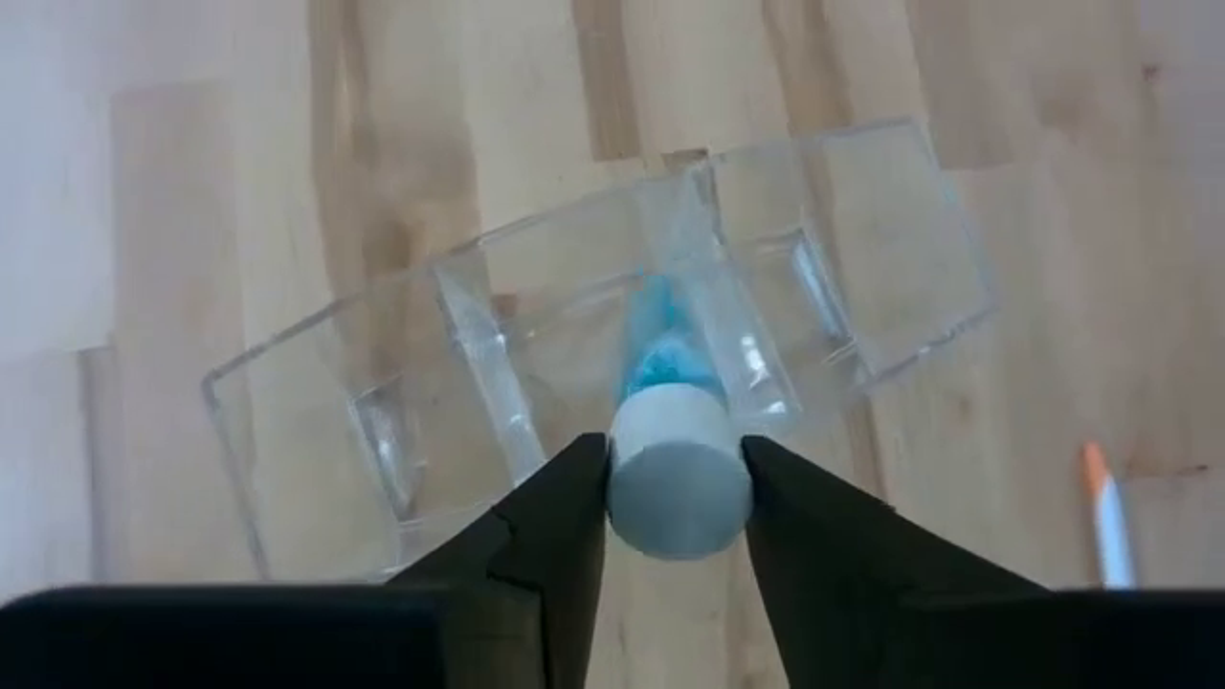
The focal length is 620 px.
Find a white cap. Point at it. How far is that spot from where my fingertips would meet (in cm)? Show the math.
Where the fingertips would meet: at (675, 458), depth ≈ 11.0 cm
White cap: at (678, 479), depth ≈ 9.2 cm
Forward = object depth - fingertip depth = 9.2 - 11.0 = -1.8 cm
Right of the fingertips ≈ -0.1 cm
Down from the fingertips ≈ 0.0 cm
Straight-line distance = √(forward² + right² + down²) = √((-1.8)² + (-0.1)² + 0.0²) = 1.8 cm
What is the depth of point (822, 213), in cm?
23.1
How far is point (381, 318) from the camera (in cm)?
22.1
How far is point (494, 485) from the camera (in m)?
0.215
